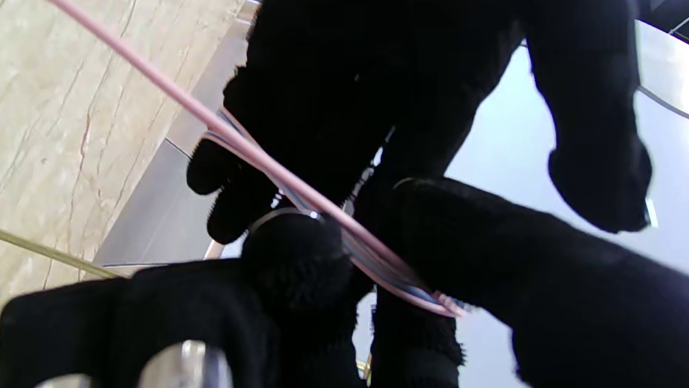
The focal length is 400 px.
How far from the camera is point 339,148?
14.4 cm

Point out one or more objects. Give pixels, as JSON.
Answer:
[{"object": "cable", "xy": [274, 169]}]

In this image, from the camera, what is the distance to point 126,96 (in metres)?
0.39

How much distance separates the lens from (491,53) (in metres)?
0.13

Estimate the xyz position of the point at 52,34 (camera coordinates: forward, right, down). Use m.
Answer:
(0.253, -0.197, -0.108)

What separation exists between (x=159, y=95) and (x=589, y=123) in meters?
0.47

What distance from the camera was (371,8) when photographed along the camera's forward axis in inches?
5.35

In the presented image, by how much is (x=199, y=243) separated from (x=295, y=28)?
44.3 cm

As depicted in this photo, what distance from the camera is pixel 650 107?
1.14 m

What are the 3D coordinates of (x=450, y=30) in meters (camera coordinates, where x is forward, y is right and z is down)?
(0.131, 0.032, -0.050)

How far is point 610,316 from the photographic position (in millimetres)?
55

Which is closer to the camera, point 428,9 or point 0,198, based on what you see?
point 428,9

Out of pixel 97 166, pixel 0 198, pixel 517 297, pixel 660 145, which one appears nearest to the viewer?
pixel 517 297

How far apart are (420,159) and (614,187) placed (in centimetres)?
5.2

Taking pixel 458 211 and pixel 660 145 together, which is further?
pixel 660 145

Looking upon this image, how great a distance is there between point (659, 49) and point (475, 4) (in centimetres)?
150.9

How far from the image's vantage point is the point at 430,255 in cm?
8.3

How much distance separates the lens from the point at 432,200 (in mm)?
86
